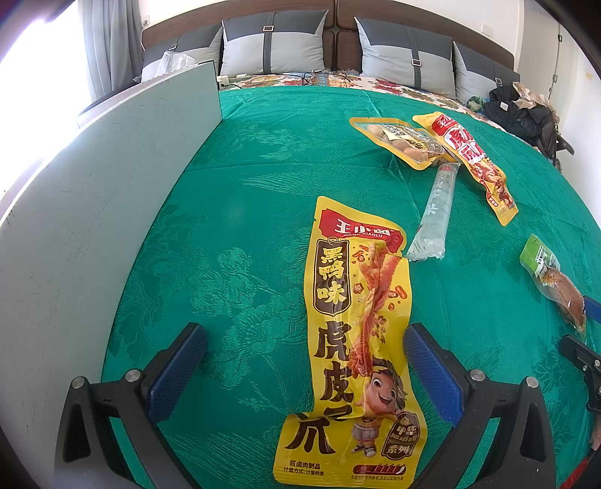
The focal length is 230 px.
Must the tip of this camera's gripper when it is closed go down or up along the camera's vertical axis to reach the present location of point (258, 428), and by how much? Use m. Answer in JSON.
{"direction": "down", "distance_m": 0.044}

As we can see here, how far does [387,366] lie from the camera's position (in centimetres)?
9.2

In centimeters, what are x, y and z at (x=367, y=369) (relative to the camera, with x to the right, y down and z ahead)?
(2.8, 4.8, 8.9)

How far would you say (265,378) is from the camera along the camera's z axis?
100mm

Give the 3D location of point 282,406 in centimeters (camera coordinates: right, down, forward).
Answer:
(-1.0, 6.8, 9.2)

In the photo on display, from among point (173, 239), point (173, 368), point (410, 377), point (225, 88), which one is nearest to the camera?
point (173, 368)

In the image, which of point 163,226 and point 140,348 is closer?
point 140,348

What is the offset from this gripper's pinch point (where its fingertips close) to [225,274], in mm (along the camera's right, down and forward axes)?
(-46, -25, 3)

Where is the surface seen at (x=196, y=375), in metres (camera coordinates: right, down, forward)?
(-0.055, 0.059, 0.098)

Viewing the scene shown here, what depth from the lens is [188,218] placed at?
16.3 centimetres

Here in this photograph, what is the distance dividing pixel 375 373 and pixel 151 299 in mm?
133

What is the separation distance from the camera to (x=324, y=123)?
0.880 ft

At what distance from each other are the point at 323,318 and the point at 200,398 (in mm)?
74

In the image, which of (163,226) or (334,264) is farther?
(163,226)

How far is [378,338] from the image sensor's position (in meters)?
0.099

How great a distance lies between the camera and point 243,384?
9.8cm

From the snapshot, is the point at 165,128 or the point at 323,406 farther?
the point at 165,128

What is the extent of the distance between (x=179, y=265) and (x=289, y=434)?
0.393 ft

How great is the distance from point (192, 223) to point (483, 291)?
0.715ft

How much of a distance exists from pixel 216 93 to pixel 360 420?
1.238ft

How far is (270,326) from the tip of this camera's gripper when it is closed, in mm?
22

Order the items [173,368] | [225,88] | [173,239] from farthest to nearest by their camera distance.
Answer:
1. [225,88]
2. [173,239]
3. [173,368]

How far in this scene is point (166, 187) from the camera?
0.176 m

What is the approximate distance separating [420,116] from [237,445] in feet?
1.077

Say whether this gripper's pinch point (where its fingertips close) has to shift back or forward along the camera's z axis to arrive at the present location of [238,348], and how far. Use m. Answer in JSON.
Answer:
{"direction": "back", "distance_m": 0.022}

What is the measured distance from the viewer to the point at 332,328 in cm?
10.1

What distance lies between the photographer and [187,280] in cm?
13.1
